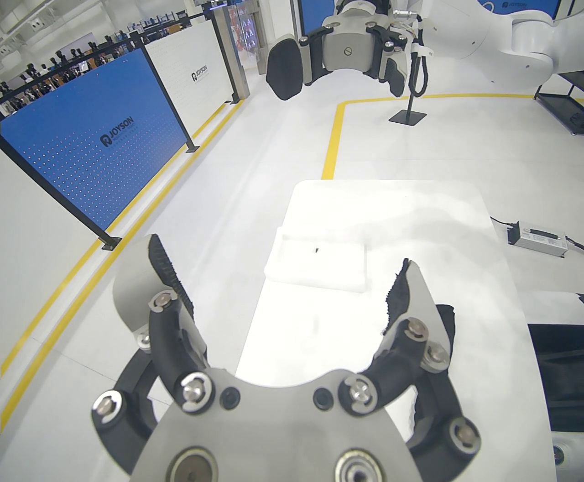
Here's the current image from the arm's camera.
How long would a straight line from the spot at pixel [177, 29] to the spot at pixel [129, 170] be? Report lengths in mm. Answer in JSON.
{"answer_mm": 1751}

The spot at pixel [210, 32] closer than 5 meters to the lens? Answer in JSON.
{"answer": true}

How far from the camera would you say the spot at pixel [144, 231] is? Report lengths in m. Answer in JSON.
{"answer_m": 1.892}

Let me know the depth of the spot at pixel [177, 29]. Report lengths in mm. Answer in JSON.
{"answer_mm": 2262}

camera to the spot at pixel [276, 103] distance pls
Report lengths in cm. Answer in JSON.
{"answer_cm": 311.7}

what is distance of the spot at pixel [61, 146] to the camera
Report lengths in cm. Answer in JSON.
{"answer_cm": 145.0}

